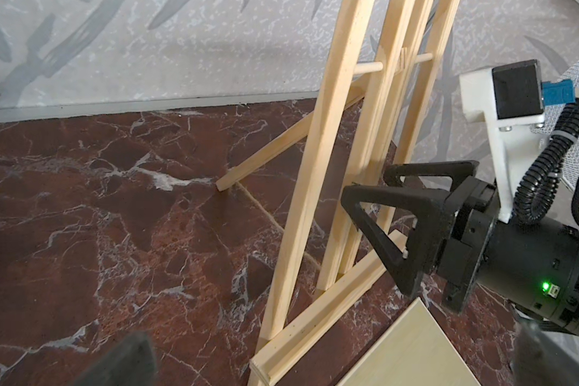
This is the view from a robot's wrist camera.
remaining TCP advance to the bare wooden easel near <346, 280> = 0.168 m
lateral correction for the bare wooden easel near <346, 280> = Right
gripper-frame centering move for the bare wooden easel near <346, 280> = Right: 0.013 m, down: 0.154 m
